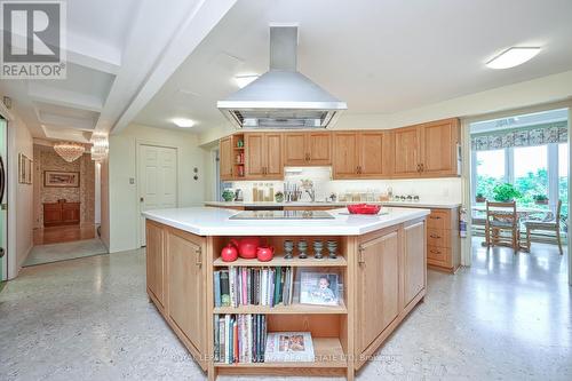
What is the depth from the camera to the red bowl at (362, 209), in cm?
217.9
